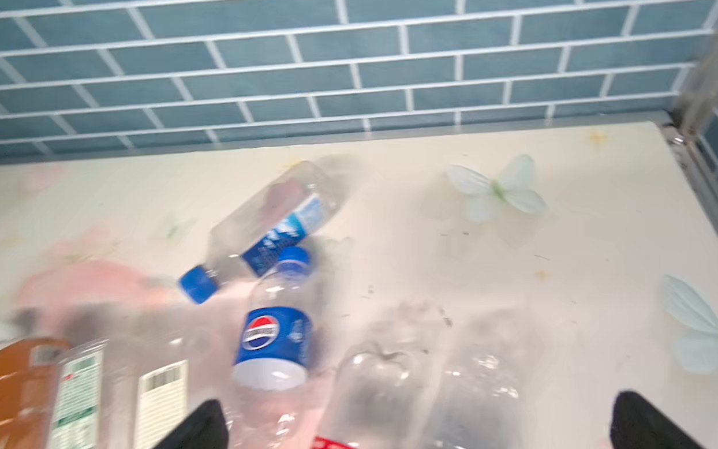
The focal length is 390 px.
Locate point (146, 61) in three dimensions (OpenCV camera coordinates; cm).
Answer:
(-24.3, -18.1, 48.6)

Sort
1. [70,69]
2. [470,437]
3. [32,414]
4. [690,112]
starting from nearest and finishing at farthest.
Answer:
[470,437]
[32,414]
[690,112]
[70,69]

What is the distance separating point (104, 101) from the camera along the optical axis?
1.788 feet

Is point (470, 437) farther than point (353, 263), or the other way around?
point (353, 263)

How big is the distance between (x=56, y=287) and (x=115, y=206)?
0.100 metres

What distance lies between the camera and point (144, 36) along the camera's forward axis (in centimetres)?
45.9

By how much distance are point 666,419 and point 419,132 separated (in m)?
0.466

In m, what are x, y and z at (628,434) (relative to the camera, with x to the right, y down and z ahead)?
(0.059, 0.042, 0.080)

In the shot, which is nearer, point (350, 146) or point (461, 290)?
point (461, 290)

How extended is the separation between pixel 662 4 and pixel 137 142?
689mm

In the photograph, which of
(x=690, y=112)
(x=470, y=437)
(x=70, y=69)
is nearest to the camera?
(x=470, y=437)

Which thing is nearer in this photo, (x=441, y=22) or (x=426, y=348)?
(x=426, y=348)

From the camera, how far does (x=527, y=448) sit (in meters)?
0.299

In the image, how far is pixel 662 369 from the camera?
0.304m

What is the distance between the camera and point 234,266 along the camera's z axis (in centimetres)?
39.3

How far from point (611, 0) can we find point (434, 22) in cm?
18.9

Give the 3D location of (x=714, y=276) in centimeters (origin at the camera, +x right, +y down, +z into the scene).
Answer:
(34.0, 4.7, 33.1)

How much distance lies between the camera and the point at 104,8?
437 millimetres

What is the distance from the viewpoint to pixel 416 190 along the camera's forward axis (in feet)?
1.476

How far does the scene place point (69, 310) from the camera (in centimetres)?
45.2

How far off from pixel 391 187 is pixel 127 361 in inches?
11.18

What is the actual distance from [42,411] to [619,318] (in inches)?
18.77

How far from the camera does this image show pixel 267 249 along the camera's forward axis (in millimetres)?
398
